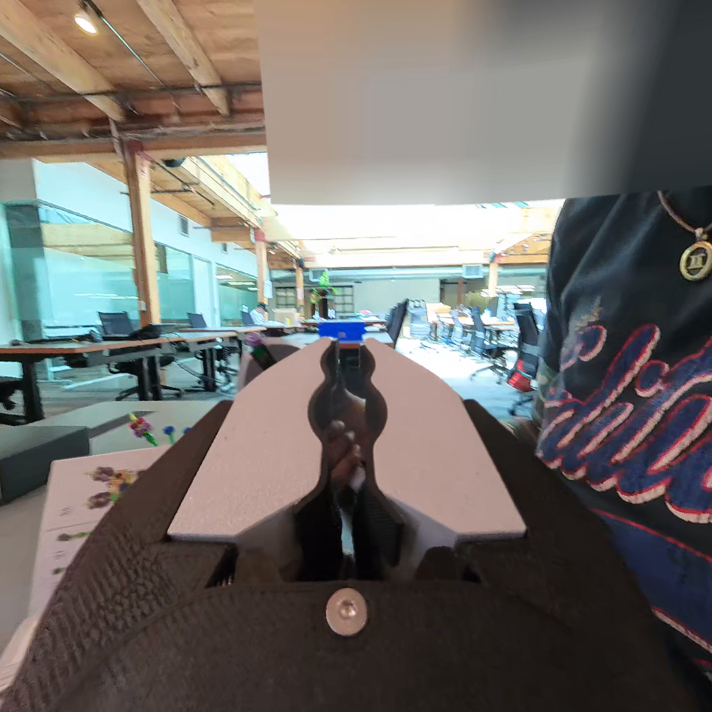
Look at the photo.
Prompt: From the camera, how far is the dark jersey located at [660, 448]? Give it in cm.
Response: roughly 15.9 cm

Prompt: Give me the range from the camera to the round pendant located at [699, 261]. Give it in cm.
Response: roughly 17.0 cm

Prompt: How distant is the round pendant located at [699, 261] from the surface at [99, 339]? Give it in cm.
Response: roughly 297.8 cm

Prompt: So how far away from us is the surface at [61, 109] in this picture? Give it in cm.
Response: roughly 408.7 cm

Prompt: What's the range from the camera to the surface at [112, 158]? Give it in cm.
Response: roughly 431.0 cm

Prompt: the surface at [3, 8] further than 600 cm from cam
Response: no

